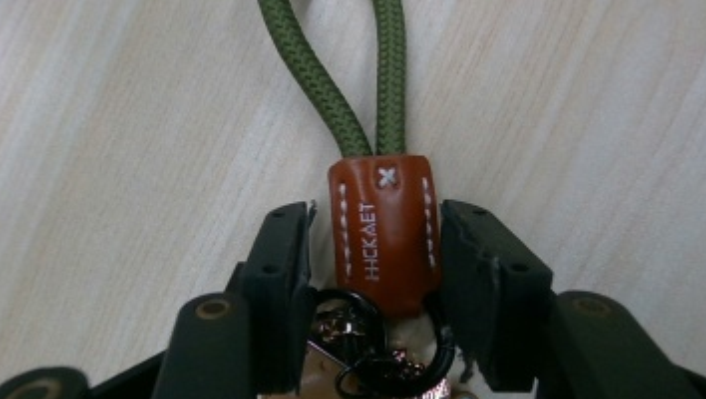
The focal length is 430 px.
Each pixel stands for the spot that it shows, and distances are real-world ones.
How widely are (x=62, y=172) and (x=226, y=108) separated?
5.0 centimetres

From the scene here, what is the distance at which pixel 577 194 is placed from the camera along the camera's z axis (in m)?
0.109

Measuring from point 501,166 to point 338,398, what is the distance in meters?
0.070

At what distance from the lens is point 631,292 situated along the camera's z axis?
0.353 feet

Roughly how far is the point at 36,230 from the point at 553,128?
14.2 cm

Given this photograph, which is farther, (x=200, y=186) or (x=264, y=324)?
(x=200, y=186)

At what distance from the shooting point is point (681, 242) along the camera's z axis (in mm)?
107

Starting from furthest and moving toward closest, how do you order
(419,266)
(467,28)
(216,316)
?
(467,28) → (419,266) → (216,316)

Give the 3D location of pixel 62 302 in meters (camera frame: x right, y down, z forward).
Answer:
(-0.082, 0.029, 0.118)

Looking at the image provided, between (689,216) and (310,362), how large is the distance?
99 millimetres

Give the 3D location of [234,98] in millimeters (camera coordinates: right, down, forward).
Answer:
(-32, -27, 115)

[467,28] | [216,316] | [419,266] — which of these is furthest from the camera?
[467,28]

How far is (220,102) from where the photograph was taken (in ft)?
0.378

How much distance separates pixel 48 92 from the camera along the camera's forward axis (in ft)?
0.390

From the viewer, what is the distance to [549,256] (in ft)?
0.358

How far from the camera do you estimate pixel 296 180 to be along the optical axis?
11.4 centimetres

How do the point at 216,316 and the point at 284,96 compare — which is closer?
the point at 216,316

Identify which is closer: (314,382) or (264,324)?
(264,324)

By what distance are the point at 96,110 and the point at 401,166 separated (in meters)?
0.086

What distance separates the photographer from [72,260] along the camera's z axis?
118 millimetres

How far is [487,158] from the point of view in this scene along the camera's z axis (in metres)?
0.111

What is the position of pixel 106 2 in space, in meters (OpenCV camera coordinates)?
(-0.068, -0.054, 0.118)

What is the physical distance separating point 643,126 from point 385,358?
8.4cm
